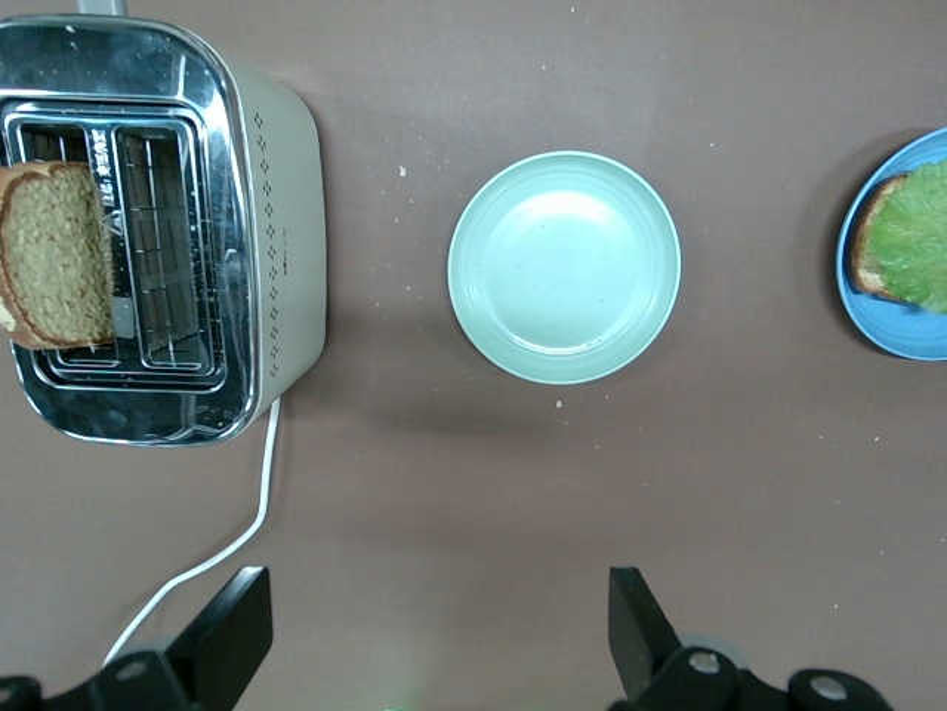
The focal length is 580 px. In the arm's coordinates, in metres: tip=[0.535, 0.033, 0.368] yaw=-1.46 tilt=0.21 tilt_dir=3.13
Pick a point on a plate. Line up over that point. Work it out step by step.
Plate: pixel (564, 262)
Going straight down, the gripper lands at: (477, 313)
Error right in the image ≈ 0.077 m
Error up in the image ≈ 0.043 m
Image right, in the arm's axes = (cos(yaw), sin(yaw)) = (cos(-1.46), sin(-1.46)) = (0.111, -0.994)
Image up, in the arm's axes = (-sin(yaw), cos(yaw)) = (0.994, 0.111)
Move = error right × image right + error up × image up = 0.077 × (0.111, -0.994) + 0.043 × (0.994, 0.111) = (0.051, -0.072) m
Target = tip + move = (0.535, 0.033) + (0.051, -0.072) = (0.586, -0.039) m
Distance to move = √(0.051² + (-0.072)²) = 0.088 m
Lined up to begin with (within 0.02 m)? 0.088 ≥ 0.02, so no
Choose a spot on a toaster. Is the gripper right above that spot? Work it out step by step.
Toaster: pixel (199, 148)
Going straight down, the gripper lands at: (477, 313)
Error right in the image ≈ -0.149 m
Error up in the image ≈ 0.131 m
Image right, in the arm's axes = (cos(yaw), sin(yaw)) = (cos(-1.46), sin(-1.46)) = (0.111, -0.994)
Image up, in the arm's axes = (-sin(yaw), cos(yaw)) = (0.994, 0.111)
Move = error right × image right + error up × image up = -0.149 × (0.111, -0.994) + 0.131 × (0.994, 0.111) = (0.114, 0.163) m
Target = tip + move = (0.535, 0.033) + (0.114, 0.163) = (0.649, 0.196) m
Distance to move = √(0.114² + 0.163²) = 0.199 m
Lined up (within 0.02 m)? 0.199 ≥ 0.02, so no
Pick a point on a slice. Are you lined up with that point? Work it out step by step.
Slice: pixel (54, 243)
Going straight down, the gripper lands at: (477, 313)
Error right in the image ≈ -0.231 m
Error up in the image ≈ 0.082 m
Image right, in the arm's axes = (cos(yaw), sin(yaw)) = (cos(-1.46), sin(-1.46)) = (0.111, -0.994)
Image up, in the arm's axes = (-sin(yaw), cos(yaw)) = (0.994, 0.111)
Move = error right × image right + error up × image up = -0.231 × (0.111, -0.994) + 0.082 × (0.994, 0.111) = (0.056, 0.239) m
Target = tip + move = (0.535, 0.033) + (0.056, 0.239) = (0.591, 0.272) m
Distance to move = √(0.056² + 0.239²) = 0.245 m
Lined up (within 0.02 m)? 0.245 ≥ 0.02, so no
